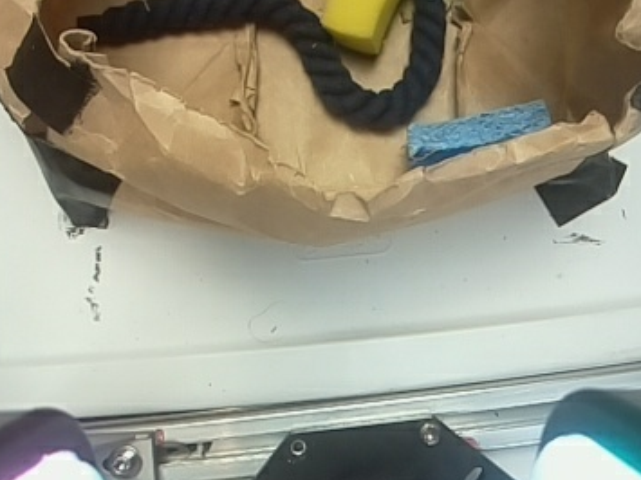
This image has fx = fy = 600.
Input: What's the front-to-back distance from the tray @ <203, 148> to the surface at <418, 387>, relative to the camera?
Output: 11.4 cm
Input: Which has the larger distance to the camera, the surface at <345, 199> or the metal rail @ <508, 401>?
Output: the metal rail @ <508, 401>
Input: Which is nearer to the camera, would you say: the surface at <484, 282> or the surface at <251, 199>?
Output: the surface at <251, 199>
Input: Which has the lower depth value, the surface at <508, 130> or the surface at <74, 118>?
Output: the surface at <74, 118>
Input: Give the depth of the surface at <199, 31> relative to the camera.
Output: 29.5 cm
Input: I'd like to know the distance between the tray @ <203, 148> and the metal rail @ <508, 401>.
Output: 19.6 cm
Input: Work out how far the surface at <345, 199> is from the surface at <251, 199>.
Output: 2.8 cm
